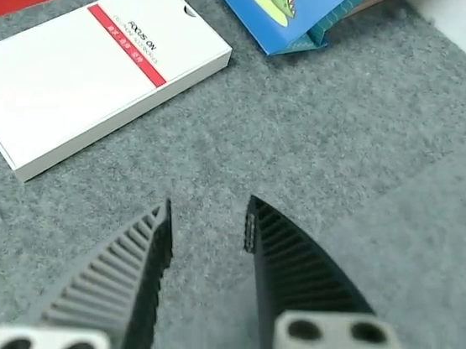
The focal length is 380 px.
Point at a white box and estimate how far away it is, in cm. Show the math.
Location: (86, 73)
Opposite edges: (63, 14), (126, 123)
Apparent size = √((126 - 63)² + (123 - 14)²) = 126 px
True size ≈ 9.7 cm
Depth = focal length · true size / apparent size = 380 · 9.7 / 126 = 29.3 cm
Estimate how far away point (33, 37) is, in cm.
27.4
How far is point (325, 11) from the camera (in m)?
0.287
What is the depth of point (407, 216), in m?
0.278
